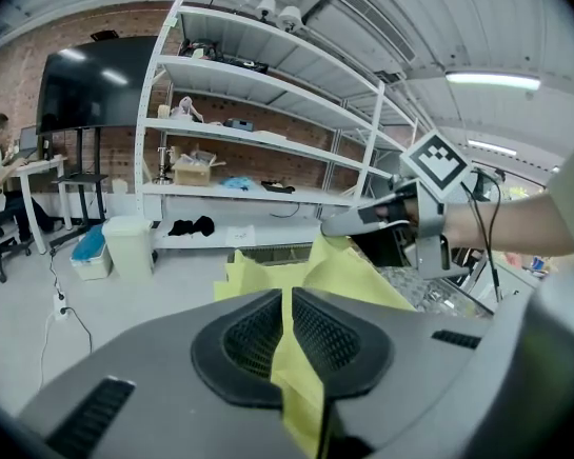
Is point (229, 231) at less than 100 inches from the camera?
Yes
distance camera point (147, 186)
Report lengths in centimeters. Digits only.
79.6
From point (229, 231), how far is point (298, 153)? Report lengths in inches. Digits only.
47.7
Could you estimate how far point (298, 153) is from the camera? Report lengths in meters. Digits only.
1.763
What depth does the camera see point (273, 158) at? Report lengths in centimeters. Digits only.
167.8
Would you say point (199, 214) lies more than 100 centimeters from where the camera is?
Yes
